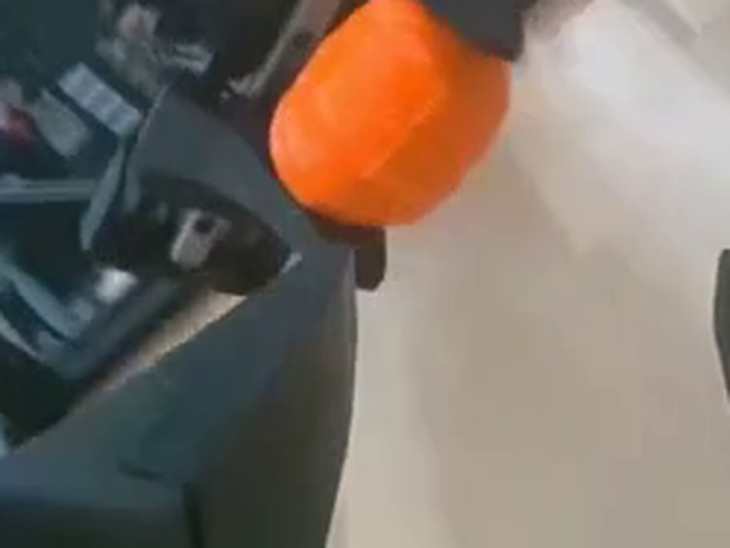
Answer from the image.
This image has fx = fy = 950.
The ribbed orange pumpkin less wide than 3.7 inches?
yes
